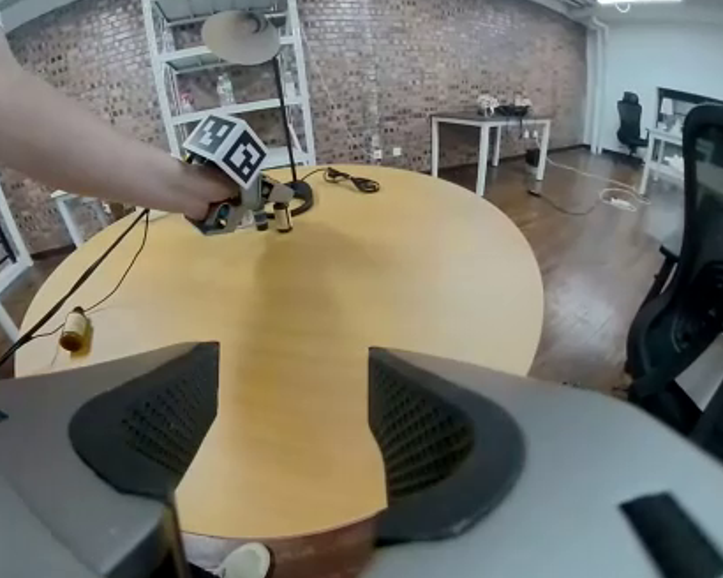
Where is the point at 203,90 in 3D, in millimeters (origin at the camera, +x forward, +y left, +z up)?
(1543, 1289, 1633)

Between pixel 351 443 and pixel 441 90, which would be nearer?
pixel 351 443

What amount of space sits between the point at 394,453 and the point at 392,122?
295.1cm

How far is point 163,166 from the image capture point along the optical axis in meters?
0.227

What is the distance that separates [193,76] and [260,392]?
8.290 ft

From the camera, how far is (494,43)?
235.0 cm

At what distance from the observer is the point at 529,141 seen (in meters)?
3.405

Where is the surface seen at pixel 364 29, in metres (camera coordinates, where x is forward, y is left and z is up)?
(1.767, -0.167, 2.393)

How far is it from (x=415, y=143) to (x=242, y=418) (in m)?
3.082

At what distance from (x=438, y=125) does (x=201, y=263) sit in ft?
10.186

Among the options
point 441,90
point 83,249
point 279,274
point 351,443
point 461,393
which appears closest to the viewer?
point 461,393

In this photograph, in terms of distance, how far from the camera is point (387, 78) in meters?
2.143

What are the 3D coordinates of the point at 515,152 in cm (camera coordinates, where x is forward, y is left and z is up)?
(339.3, -233.9, 181.0)

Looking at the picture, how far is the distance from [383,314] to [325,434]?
15.0cm

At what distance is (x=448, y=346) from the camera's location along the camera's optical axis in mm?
288

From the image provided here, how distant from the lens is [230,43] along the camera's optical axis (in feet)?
1.037

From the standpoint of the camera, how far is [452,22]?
2.020m

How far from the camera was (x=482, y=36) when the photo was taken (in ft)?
7.354

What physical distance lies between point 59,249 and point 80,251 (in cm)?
276.4

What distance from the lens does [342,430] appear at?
222 mm

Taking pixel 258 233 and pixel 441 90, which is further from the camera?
pixel 441 90

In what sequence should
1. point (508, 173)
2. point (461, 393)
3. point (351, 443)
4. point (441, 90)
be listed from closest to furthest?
point (461, 393) < point (351, 443) < point (441, 90) < point (508, 173)

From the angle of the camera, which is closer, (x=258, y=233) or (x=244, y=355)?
(x=244, y=355)
